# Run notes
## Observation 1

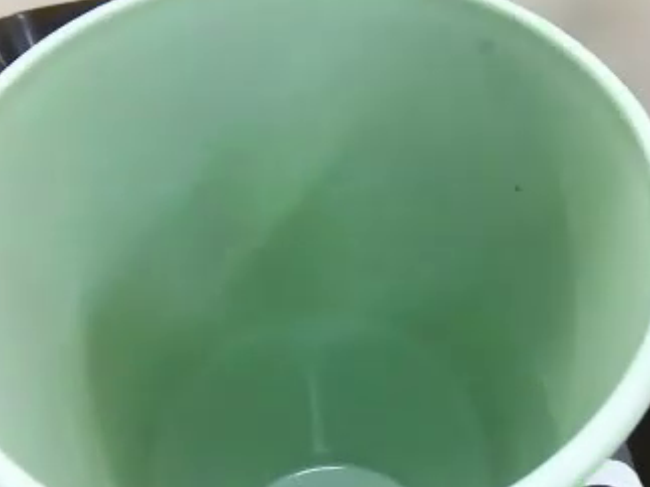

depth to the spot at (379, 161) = 130mm.
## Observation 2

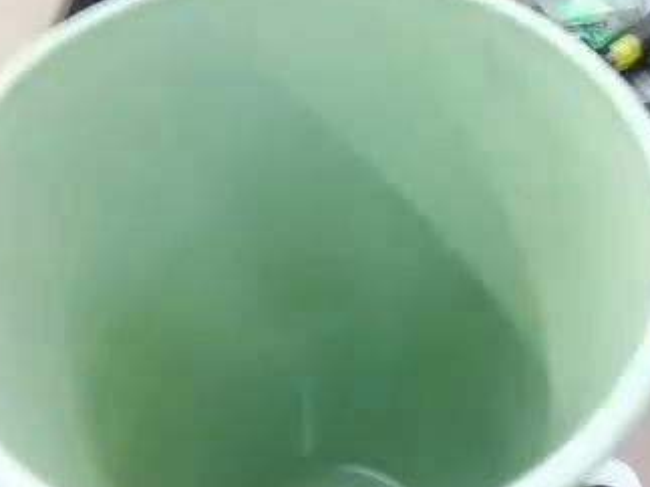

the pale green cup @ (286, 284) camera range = 149mm.
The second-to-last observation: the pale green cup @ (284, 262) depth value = 148mm.
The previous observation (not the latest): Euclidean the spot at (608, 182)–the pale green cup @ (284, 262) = 73mm.
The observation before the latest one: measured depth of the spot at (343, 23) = 118mm.
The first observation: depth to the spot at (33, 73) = 102mm.
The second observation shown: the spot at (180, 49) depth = 113mm.
